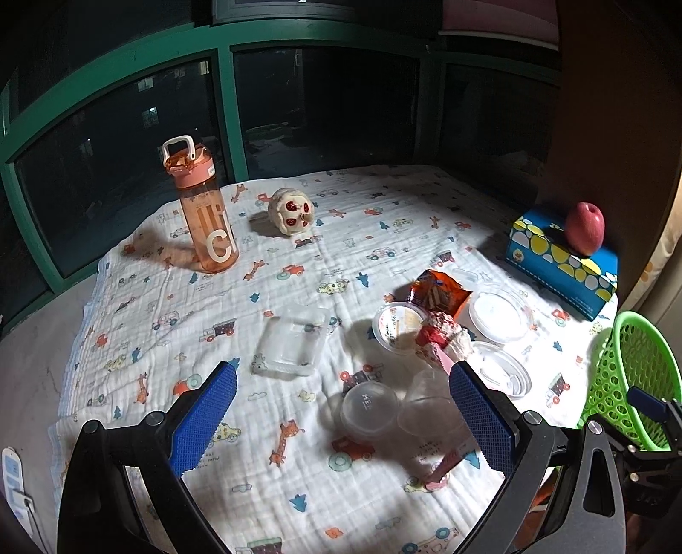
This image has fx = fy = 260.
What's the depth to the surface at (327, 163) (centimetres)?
67.8 centimetres
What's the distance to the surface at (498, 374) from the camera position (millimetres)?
266 millimetres
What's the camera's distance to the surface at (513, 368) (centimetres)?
26.7 centimetres
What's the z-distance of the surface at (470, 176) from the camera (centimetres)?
71.9 centimetres
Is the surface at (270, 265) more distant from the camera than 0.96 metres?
No
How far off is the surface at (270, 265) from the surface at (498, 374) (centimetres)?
37.9 centimetres
